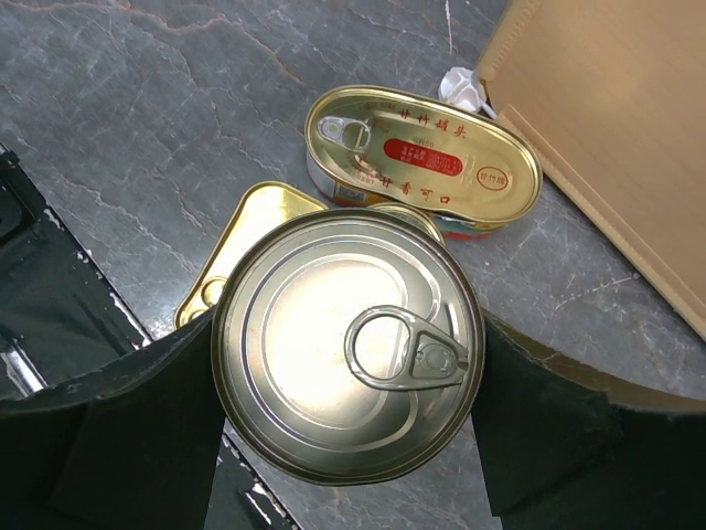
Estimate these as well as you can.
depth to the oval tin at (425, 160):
262 mm
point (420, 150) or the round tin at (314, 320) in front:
the round tin at (314, 320)
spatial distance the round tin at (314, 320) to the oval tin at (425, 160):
174 mm
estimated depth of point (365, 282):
119 mm
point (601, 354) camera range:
289 mm
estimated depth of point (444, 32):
328 mm
